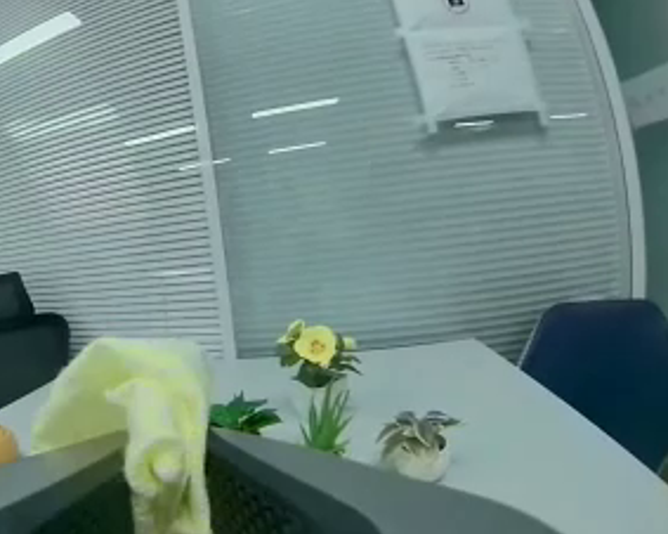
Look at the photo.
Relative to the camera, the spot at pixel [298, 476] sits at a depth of 7.6 cm.
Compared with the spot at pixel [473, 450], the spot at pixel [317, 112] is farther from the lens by 39.1 cm.
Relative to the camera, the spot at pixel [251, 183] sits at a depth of 85.5 cm.
